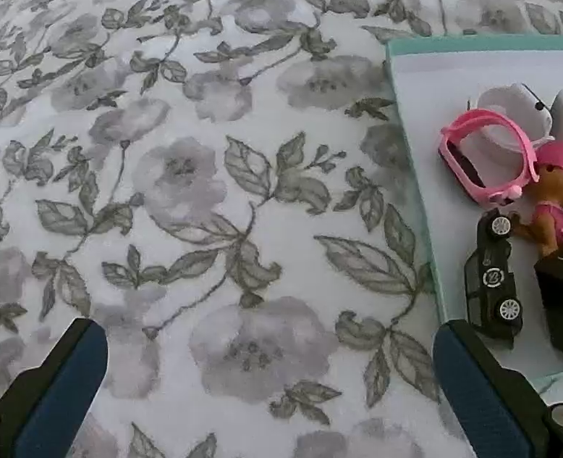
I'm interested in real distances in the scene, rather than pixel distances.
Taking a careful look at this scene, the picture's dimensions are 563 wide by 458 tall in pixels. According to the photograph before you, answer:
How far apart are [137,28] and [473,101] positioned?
319mm

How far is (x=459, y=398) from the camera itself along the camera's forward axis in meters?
0.10

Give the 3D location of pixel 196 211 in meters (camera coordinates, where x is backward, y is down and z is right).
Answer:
(-0.285, -0.011, -0.055)

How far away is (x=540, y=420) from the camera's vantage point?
70 millimetres

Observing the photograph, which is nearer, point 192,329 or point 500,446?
point 500,446

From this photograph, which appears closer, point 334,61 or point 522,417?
point 522,417

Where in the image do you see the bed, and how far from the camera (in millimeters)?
(140,169), 307 millimeters

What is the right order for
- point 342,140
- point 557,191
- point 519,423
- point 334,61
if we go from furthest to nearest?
point 334,61 > point 342,140 > point 557,191 > point 519,423

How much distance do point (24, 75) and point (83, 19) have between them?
95 millimetres

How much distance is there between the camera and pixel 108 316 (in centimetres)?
25.8

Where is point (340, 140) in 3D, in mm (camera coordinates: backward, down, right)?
(-294, -59, 40)

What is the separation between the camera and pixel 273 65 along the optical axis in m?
0.34

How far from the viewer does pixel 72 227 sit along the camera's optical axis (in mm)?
292

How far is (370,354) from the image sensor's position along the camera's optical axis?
0.23 metres

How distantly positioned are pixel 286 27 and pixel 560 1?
0.921 feet

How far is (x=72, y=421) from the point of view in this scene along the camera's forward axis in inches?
3.39

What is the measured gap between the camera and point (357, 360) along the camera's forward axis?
0.23 m

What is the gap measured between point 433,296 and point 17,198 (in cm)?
31.3
